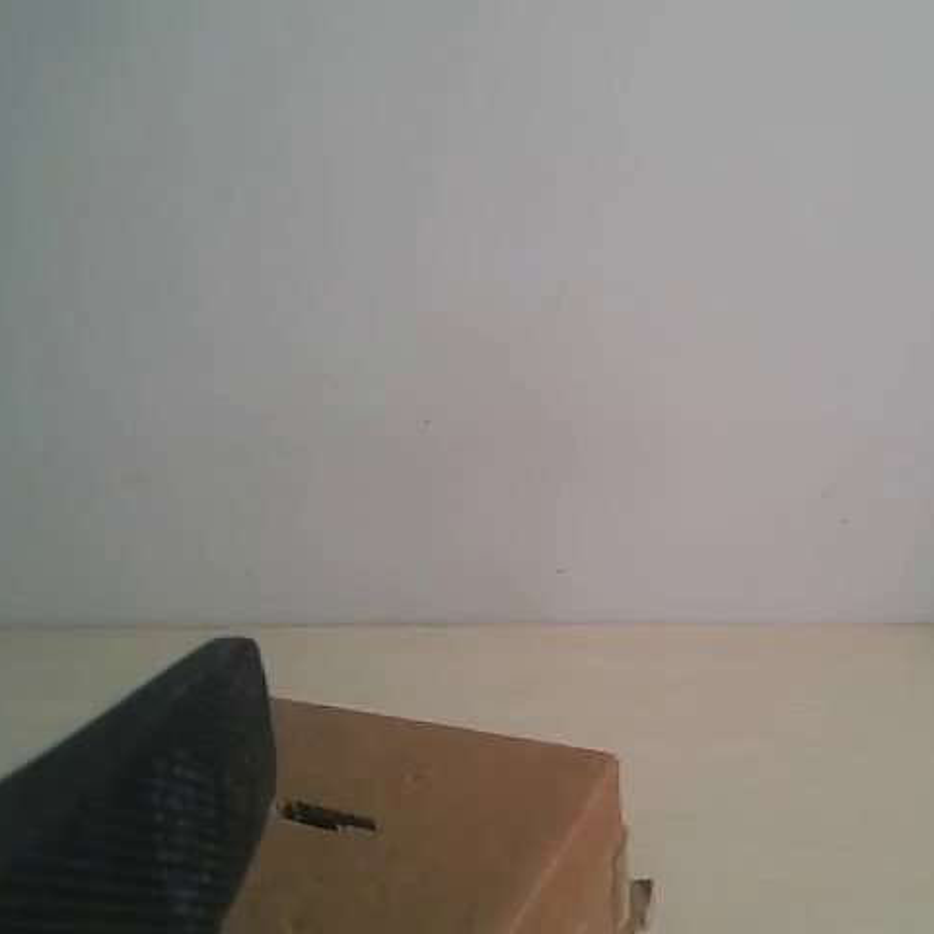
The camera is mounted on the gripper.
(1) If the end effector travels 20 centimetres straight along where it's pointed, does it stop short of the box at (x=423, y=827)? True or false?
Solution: False
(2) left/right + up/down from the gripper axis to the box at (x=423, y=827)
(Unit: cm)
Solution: Left 6.2 centimetres, down 17.8 centimetres
